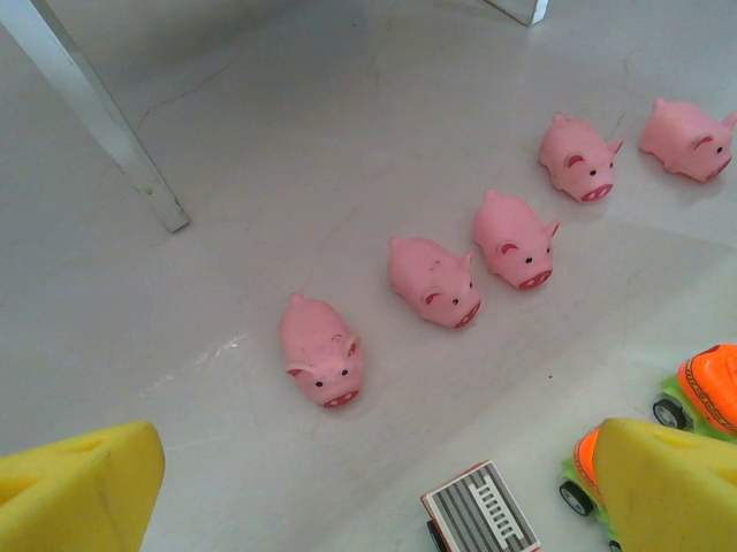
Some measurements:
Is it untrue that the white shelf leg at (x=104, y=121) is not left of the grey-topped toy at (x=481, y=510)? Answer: Yes
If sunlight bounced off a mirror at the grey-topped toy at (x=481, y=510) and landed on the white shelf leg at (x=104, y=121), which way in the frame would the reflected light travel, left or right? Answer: Left
